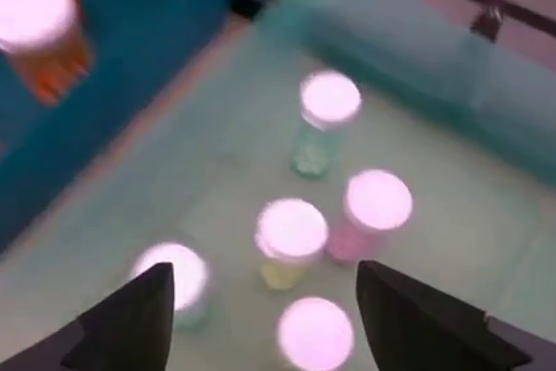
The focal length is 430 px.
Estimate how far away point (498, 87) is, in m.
0.21
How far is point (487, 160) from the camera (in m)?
0.24
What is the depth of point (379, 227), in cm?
16.7
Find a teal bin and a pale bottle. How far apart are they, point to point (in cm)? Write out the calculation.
Teal bin: at (546, 197), depth ≈ 23.2 cm
Pale bottle: at (317, 333), depth ≈ 16.2 cm
Difference in the image plane ≈ 15.0 cm
Depth difference = 23.2 - 16.2 = 7.0 cm
Distance = √(difference in the image plane² + depth difference²) = √(15.0² + 7.0²) = 16.6 cm
